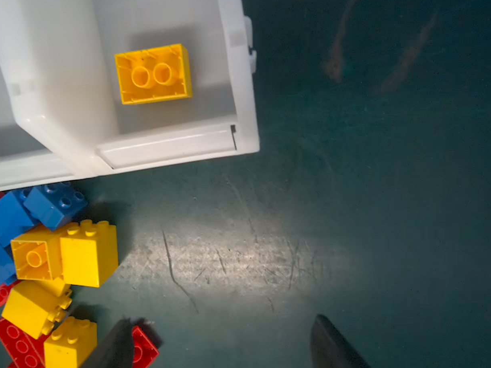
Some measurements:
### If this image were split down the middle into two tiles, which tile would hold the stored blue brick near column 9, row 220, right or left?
Left.

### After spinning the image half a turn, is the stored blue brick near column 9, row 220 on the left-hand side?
No.

